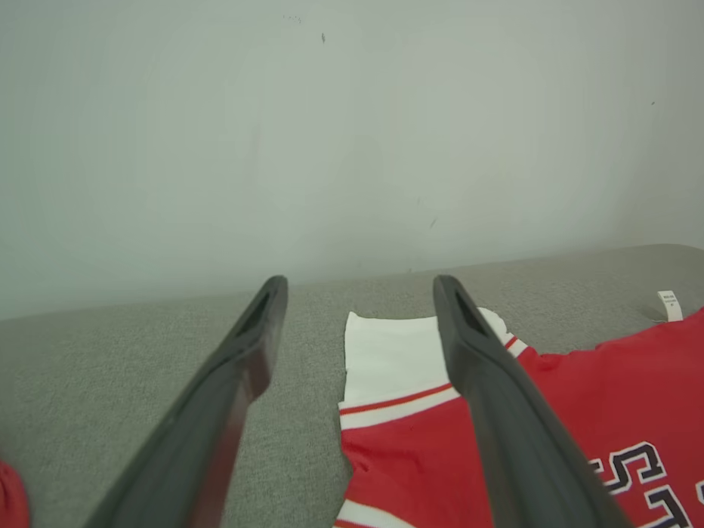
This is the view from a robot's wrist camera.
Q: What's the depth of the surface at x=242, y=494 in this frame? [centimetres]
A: It's about 19.4cm away.
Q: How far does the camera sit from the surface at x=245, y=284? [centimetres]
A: Roughly 51.2cm.
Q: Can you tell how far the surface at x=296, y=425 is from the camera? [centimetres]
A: It's 23.2cm away.
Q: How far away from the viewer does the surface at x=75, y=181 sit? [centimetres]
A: About 39.3cm from the camera.
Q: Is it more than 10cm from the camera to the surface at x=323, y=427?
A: yes
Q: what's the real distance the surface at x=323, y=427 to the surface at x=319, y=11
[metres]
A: Roughly 0.409m.
